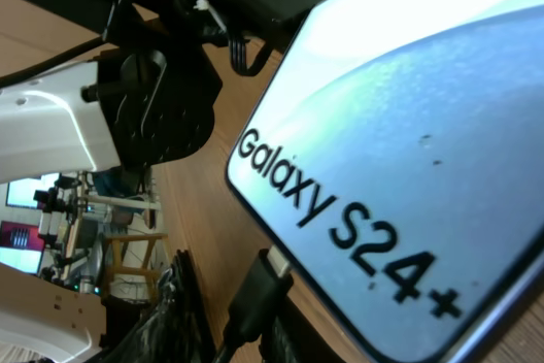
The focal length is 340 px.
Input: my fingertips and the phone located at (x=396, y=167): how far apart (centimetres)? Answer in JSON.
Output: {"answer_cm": 6.1}
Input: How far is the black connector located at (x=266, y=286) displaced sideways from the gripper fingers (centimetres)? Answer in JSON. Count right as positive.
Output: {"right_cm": 0.9}
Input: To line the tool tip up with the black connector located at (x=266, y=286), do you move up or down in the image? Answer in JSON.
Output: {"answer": "up"}
